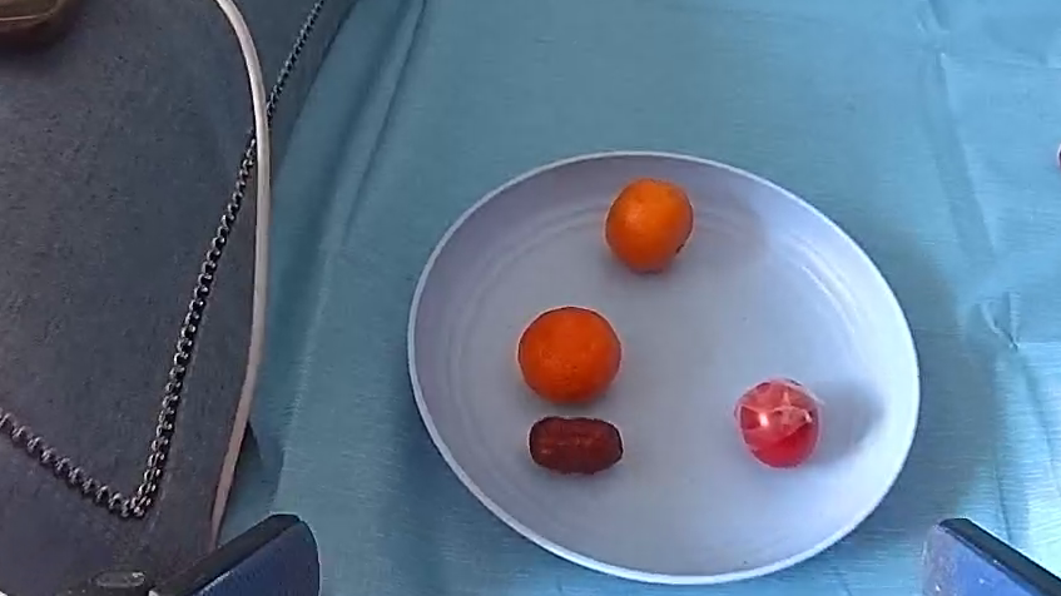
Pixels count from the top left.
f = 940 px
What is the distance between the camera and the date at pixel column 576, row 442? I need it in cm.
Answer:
It's 33.3cm away.
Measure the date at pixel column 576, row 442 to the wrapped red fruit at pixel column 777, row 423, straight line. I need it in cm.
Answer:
approx 7.5cm
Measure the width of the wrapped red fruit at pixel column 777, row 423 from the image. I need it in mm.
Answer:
31mm or so.
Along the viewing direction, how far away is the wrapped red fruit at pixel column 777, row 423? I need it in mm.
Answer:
About 342mm.
